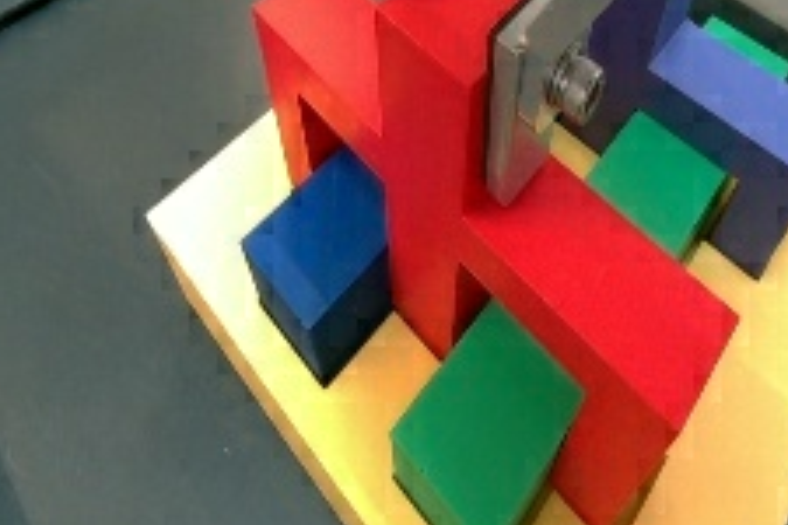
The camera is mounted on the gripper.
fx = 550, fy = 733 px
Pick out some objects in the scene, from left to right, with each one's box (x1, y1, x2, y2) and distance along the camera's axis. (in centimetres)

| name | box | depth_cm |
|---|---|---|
| blue block | [242, 147, 392, 385] | 17.8 |
| green block | [588, 112, 728, 259] | 19.7 |

